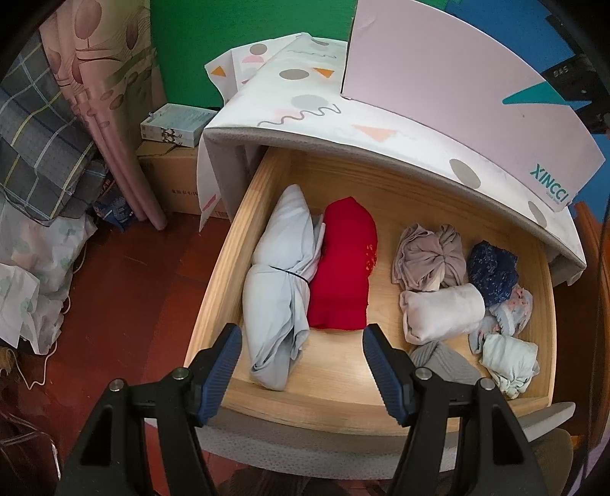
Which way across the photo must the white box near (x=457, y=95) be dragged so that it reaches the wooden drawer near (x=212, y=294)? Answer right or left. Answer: left
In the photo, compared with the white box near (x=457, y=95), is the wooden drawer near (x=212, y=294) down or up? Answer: down
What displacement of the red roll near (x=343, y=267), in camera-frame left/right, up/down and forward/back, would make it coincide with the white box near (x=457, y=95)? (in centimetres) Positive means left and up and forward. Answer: -8, +13, -9
